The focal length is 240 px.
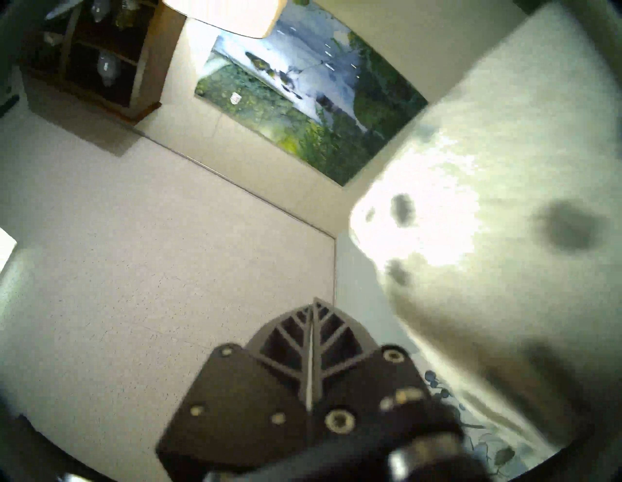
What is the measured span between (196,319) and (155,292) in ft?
0.846

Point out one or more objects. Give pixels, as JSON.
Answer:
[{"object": "cushion", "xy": [487, 202]}]

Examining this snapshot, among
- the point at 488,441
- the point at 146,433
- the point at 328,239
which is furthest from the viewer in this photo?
the point at 328,239

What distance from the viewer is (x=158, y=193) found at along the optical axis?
1462 millimetres

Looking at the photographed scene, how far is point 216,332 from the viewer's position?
1248 millimetres

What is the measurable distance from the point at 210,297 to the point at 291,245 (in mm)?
775

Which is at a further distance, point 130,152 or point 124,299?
point 130,152

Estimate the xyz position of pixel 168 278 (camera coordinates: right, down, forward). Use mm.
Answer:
(-784, 200, 1249)

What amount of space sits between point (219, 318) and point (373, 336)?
882 mm

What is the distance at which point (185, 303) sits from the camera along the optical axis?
123.4 centimetres

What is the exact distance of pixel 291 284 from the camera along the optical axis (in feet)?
5.600

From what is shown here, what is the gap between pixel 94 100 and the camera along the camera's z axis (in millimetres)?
1081

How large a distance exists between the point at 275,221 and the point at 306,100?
93.9 cm

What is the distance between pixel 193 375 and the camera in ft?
3.505

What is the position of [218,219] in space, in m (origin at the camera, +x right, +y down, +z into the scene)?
(-0.649, -0.159, 1.639)

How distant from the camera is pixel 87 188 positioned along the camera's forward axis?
1177 mm

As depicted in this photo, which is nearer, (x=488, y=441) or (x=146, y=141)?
(x=488, y=441)

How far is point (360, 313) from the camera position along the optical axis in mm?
1513
